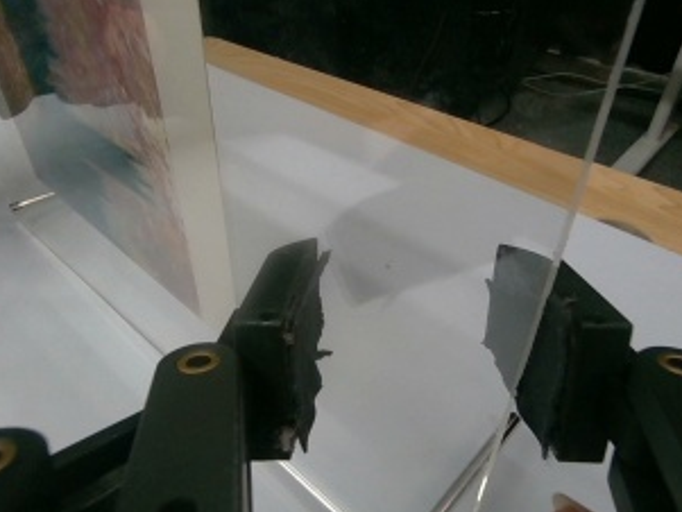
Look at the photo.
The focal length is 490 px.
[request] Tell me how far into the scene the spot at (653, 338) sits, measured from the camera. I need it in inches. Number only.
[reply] 9.1
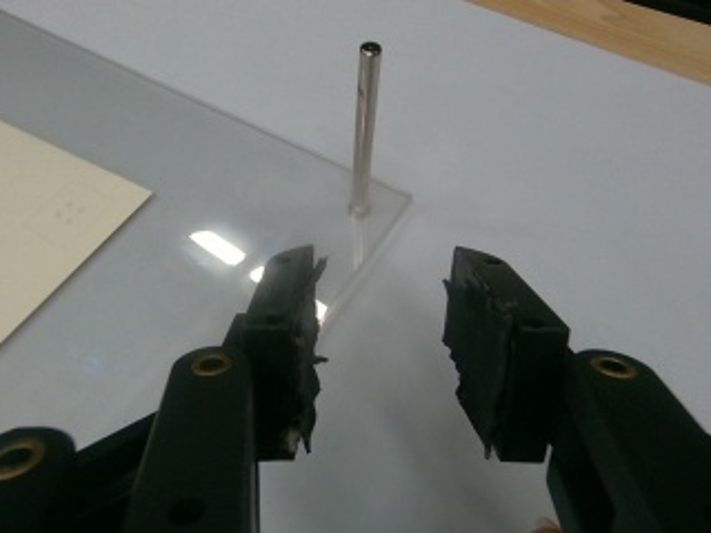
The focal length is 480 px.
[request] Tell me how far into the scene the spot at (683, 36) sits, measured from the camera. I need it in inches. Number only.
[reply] 11.6
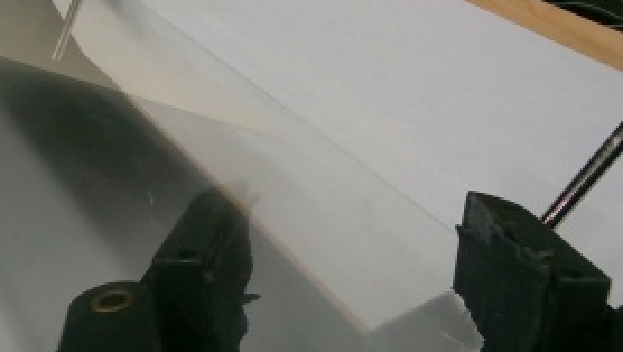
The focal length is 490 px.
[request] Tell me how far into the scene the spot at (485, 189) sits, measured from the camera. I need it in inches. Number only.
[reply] 7.9
